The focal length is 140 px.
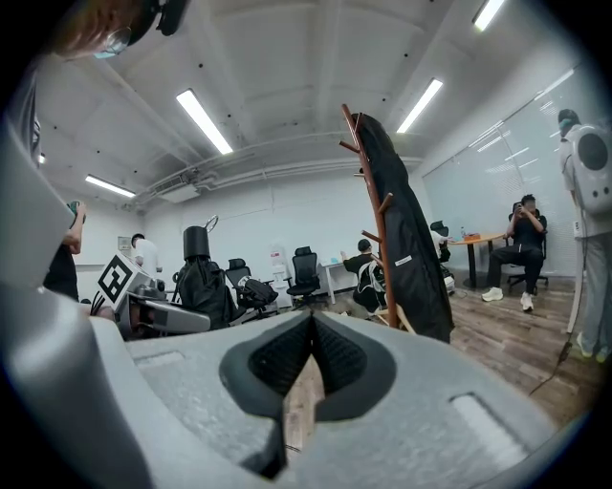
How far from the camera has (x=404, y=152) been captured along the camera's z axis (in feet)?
9.982

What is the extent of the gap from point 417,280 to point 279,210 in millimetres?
3094

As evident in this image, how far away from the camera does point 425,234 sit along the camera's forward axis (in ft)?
1.416

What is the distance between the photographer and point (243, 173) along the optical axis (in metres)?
2.791

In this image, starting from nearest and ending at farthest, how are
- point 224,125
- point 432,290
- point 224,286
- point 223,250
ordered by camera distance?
point 224,286 → point 432,290 → point 224,125 → point 223,250

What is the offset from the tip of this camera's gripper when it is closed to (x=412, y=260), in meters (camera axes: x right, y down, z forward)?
(0.364, 0.014, 0.329)

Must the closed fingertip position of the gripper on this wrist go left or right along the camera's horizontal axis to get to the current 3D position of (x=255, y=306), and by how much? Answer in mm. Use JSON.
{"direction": "left", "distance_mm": 789}

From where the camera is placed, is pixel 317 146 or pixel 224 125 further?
pixel 317 146

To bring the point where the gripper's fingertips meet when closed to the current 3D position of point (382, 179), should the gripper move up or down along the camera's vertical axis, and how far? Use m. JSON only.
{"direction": "up", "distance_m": 0.302}

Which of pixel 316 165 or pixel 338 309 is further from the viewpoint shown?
pixel 316 165

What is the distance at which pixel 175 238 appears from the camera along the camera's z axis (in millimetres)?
3109

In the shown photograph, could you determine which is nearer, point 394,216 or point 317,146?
point 394,216

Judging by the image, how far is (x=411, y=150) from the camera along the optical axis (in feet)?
9.928

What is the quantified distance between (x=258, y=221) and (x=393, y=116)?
395.1cm

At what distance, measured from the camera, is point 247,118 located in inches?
88.79

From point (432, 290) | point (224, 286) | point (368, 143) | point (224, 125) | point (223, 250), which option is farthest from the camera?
point (223, 250)

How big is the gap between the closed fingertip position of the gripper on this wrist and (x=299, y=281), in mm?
2729

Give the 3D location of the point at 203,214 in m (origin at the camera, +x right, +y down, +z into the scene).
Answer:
(-2.698, -0.674, 3.176)

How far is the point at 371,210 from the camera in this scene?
3.260m

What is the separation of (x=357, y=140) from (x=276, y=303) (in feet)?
9.576

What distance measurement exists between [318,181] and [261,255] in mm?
2167

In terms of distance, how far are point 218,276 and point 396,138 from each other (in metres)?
4.391

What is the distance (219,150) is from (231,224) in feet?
5.608

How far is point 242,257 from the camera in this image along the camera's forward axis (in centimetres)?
306.8

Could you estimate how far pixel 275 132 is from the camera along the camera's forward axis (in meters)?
2.809

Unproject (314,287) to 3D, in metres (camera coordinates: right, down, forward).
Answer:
(0.088, 0.814, 2.470)

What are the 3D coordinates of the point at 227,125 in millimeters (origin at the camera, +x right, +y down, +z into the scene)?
(-1646, -2318, 2213)
